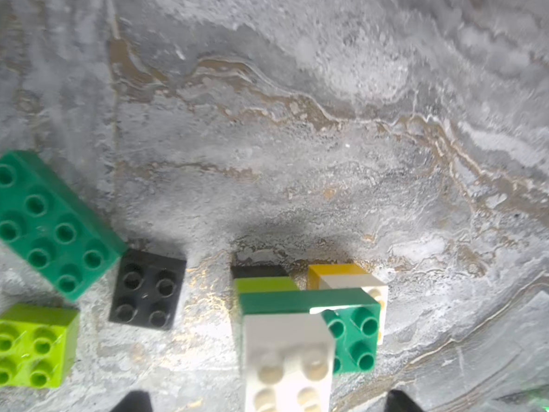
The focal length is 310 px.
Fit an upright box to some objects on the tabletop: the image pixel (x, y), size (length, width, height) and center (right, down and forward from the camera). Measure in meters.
- black toy brick: [148, 286], [0.035, 0.031, 0.022], [-0.065, 0.040, 0.161] m

